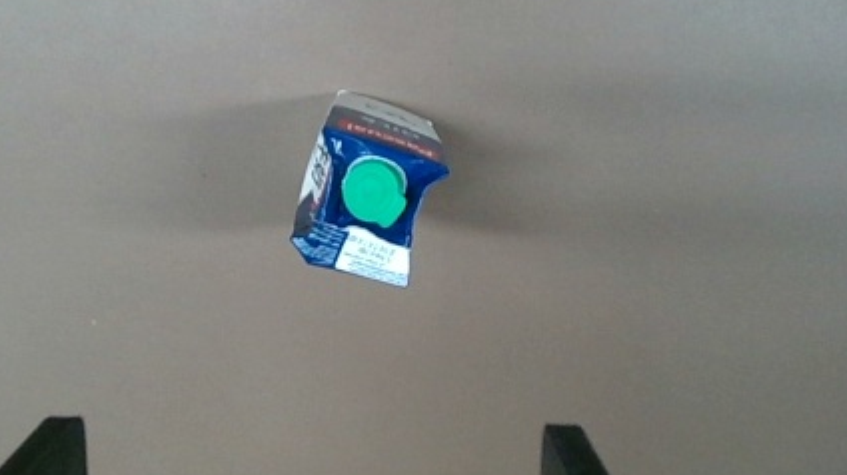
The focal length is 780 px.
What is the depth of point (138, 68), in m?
0.584
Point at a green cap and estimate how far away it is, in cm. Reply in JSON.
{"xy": [372, 190], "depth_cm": 40.2}
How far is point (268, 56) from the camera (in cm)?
58.1
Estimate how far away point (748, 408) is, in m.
0.629
